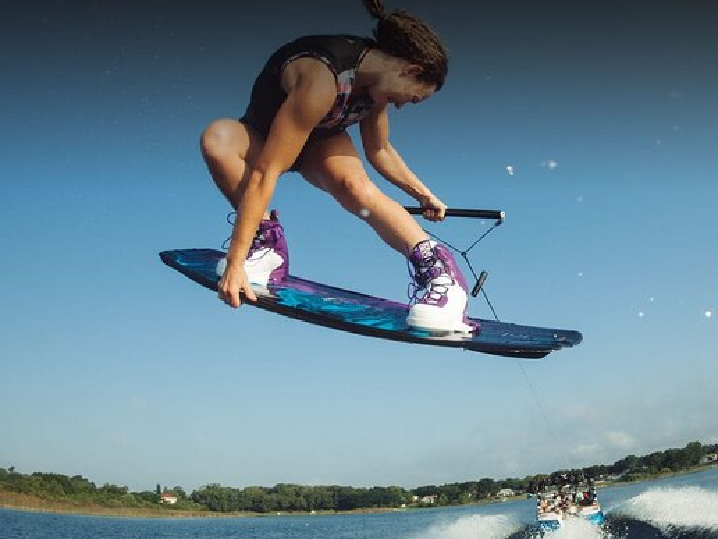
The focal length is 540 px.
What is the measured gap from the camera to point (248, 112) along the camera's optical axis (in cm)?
292

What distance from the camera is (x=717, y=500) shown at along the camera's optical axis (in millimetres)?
28025

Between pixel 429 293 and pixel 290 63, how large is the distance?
149 centimetres

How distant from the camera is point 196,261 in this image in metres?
3.86

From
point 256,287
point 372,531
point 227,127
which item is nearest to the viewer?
point 227,127

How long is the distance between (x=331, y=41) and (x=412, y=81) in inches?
17.0

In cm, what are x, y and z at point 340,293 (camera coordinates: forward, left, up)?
(423, 14, -18)

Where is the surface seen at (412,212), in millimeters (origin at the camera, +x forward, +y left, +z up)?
(3681, -367, 391)

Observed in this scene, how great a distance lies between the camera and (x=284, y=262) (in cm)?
383

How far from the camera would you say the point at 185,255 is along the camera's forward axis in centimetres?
404

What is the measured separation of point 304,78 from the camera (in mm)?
2289

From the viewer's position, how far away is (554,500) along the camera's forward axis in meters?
30.5

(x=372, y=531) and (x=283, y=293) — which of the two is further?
(x=372, y=531)

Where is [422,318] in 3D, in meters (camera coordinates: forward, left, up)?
(3.14, -0.37, -0.28)

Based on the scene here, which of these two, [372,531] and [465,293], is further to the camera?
[372,531]

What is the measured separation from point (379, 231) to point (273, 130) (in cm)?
112

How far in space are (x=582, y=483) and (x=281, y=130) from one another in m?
36.4

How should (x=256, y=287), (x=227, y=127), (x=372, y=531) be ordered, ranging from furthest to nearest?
(x=372, y=531), (x=256, y=287), (x=227, y=127)

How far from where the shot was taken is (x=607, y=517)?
121ft

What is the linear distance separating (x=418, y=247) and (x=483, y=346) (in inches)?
27.1

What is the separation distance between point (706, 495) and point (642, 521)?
8.22 meters

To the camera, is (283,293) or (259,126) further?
(283,293)

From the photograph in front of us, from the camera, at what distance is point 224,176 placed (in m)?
2.83
